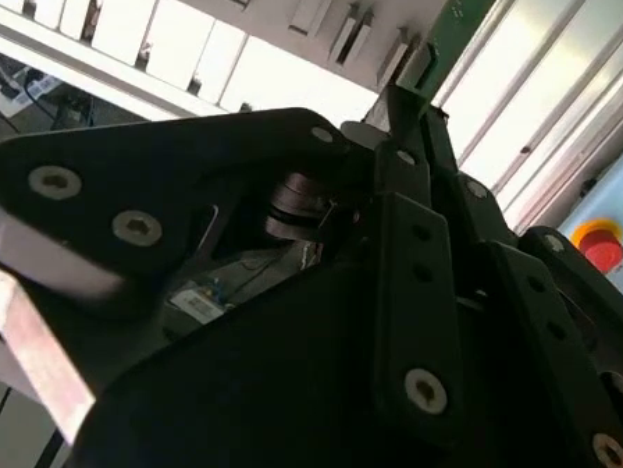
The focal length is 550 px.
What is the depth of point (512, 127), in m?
0.406
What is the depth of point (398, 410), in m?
0.062
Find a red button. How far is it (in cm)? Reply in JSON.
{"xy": [601, 248], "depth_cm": 38.5}
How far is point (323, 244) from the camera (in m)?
0.116
